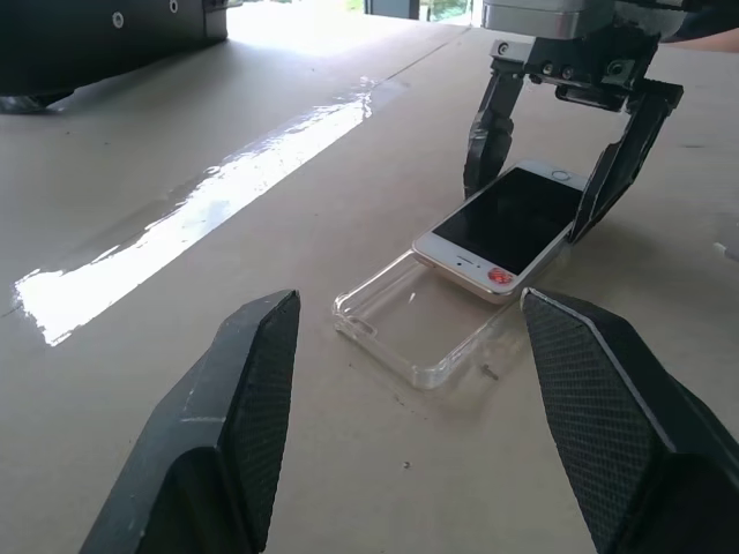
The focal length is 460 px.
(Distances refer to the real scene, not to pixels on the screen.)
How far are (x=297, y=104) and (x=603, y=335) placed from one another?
0.39m

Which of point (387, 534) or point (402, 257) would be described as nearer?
point (387, 534)

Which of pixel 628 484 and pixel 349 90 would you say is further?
pixel 349 90

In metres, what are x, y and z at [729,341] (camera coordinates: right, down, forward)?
(0.150, 0.027, 0.187)

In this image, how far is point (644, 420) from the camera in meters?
0.06

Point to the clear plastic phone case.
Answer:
(417, 324)

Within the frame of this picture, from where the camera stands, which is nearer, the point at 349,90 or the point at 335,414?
the point at 335,414

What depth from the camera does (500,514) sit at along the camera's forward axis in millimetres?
140

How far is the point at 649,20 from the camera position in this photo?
0.612ft

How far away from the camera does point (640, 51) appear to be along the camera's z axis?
192 mm

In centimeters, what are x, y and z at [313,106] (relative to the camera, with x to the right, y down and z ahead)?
(-4.9, -15.1, 40.0)

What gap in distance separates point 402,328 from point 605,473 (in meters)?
0.13

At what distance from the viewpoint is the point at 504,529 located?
0.14 meters

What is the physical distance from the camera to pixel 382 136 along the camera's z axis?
0.35 m

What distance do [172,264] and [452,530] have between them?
18.0 cm

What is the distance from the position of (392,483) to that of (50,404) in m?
0.13

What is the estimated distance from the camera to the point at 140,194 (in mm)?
291

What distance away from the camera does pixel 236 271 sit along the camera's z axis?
0.753ft
